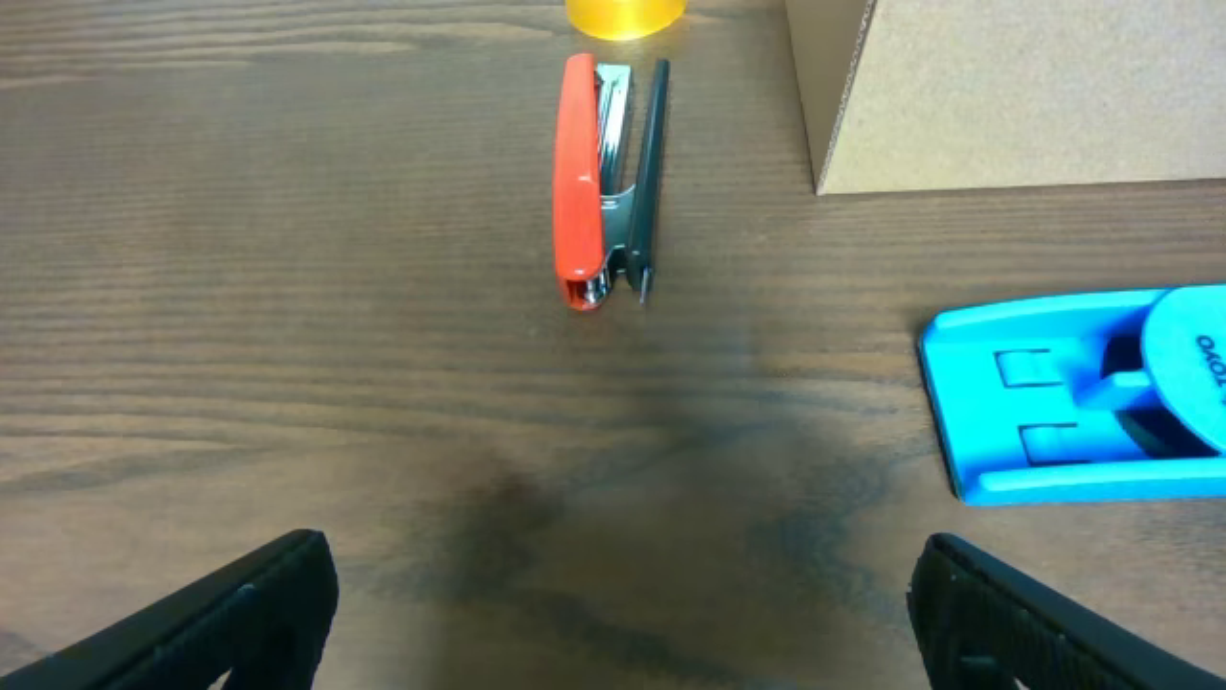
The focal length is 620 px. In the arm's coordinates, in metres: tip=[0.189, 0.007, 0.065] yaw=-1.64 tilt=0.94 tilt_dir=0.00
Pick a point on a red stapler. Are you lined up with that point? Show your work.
Red stapler: at (602, 213)
Going straight down, the gripper lands at: (636, 609)
Error right in the picture ≈ -0.010 m
Error up in the picture ≈ 0.116 m
Picture right, in the arm's axes = (cos(yaw), sin(yaw)) = (cos(-1.64), sin(-1.64)) = (-0.069, -0.998)
Picture up, in the arm's axes = (-sin(yaw), cos(yaw)) = (0.998, -0.069)
Move = error right × picture right + error up × picture up = -0.010 × (-0.069, -0.998) + 0.116 × (0.998, -0.069) = (0.116, 0.002) m
Target = tip + move = (0.189, 0.007) + (0.116, 0.002) = (0.305, 0.009) m
Length of the move = √(0.116² + 0.002²) = 0.116 m
Lined up (within 0.02 m)? 0.116 ≥ 0.02, so no
